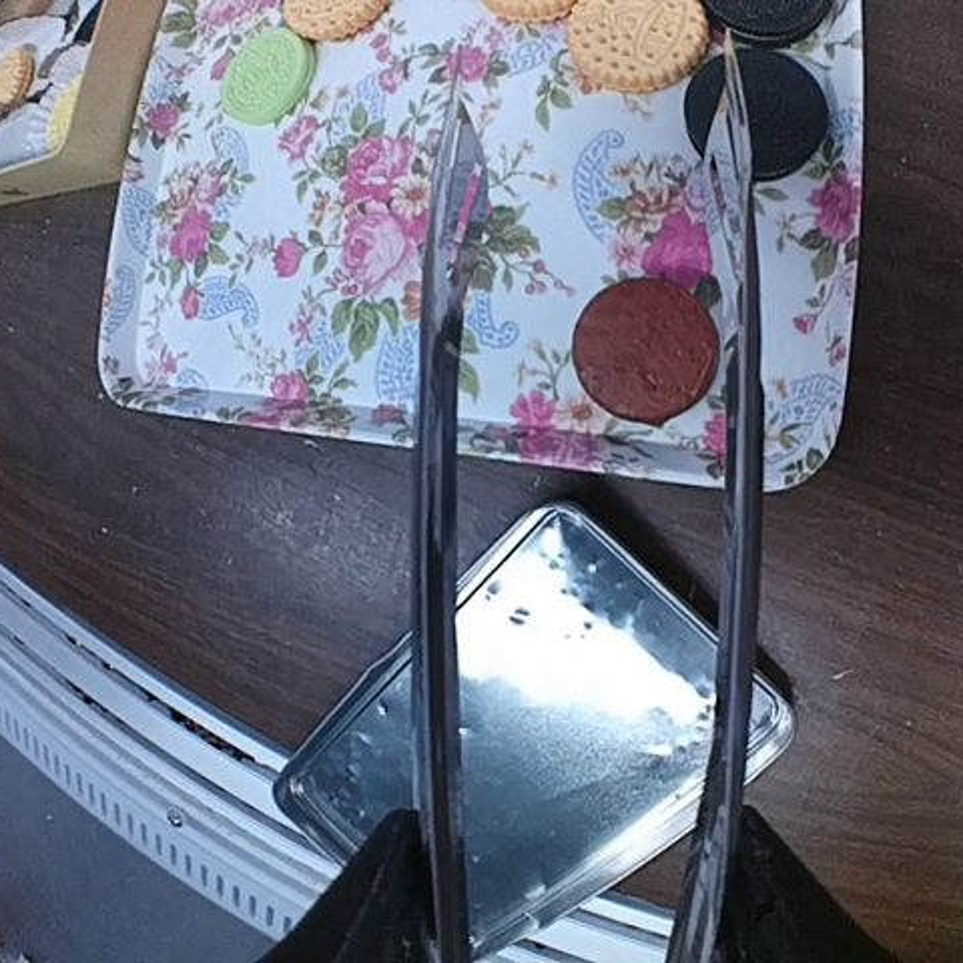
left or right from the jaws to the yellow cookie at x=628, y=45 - Right
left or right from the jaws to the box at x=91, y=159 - Left
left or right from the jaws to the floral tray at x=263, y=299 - Left
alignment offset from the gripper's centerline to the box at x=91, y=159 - Left by 209 mm, up by 124 mm
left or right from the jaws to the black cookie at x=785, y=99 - Right
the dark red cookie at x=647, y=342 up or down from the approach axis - Up
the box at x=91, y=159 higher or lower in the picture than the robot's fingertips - Higher
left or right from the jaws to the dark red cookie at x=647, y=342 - Right
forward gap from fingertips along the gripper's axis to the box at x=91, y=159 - 200 mm
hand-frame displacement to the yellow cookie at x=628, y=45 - Right by 20 mm, up by 140 mm, forward by 172 mm
